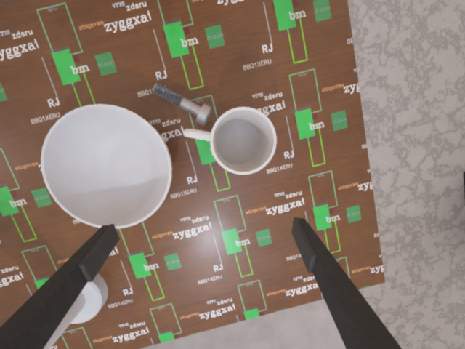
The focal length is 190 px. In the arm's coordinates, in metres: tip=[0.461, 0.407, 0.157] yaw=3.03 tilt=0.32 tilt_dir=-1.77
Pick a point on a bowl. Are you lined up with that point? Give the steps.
Bowl: pixel (106, 166)
Going straight down, the gripper lands at: (216, 175)
Error right in the image ≈ -0.163 m
Error up in the image ≈ 0.020 m
Image right, in the arm's axes = (cos(yaw), sin(yaw)) = (cos(3.03), sin(3.03)) = (-0.994, 0.111)
Image up, in the arm's axes = (-sin(yaw), cos(yaw)) = (-0.111, -0.994)
Move = error right · image right + error up · image up = -0.163 · (-0.994, 0.111) + 0.020 · (-0.111, -0.994) = (0.160, -0.038) m
Target = tip + move = (0.461, 0.407) + (0.160, -0.038) = (0.621, 0.369) m
Distance to move = √(0.160² + (-0.038)²) = 0.164 m
Lined up (within 0.02 m)? 0.164 ≥ 0.02, so no
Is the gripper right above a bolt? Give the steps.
Bolt: pixel (184, 103)
Going straight down, the gripper lands at: (216, 175)
Error right in the image ≈ -0.038 m
Error up in the image ≈ 0.104 m
Image right, in the arm's axes = (cos(yaw), sin(yaw)) = (cos(3.03), sin(3.03)) = (-0.994, 0.111)
Image up, in the arm's axes = (-sin(yaw), cos(yaw)) = (-0.111, -0.994)
Move = error right · image right + error up · image up = -0.038 · (-0.994, 0.111) + 0.104 · (-0.111, -0.994) = (0.026, -0.108) m
Target = tip + move = (0.461, 0.407) + (0.026, -0.108) = (0.487, 0.299) m
Distance to move = √(0.026² + (-0.108)²) = 0.111 m
Lined up (within 0.02 m)? 0.111 ≥ 0.02, so no
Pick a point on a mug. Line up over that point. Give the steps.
Mug: pixel (240, 140)
Going straight down, the gripper lands at: (216, 175)
Error right in the image ≈ 0.039 m
Error up in the image ≈ 0.053 m
Image right, in the arm's axes = (cos(yaw), sin(yaw)) = (cos(3.03), sin(3.03)) = (-0.994, 0.111)
Image up, in the arm's axes = (-sin(yaw), cos(yaw)) = (-0.111, -0.994)
Move = error right · image right + error up · image up = 0.039 · (-0.994, 0.111) + 0.053 · (-0.111, -0.994) = (-0.045, -0.048) m
Target = tip + move = (0.461, 0.407) + (-0.045, -0.048) = (0.416, 0.359) m
Distance to move = √((-0.045)² + (-0.048)²) = 0.066 m
Lined up before the move (within 0.02 m)? 0.066 ≥ 0.02, so no
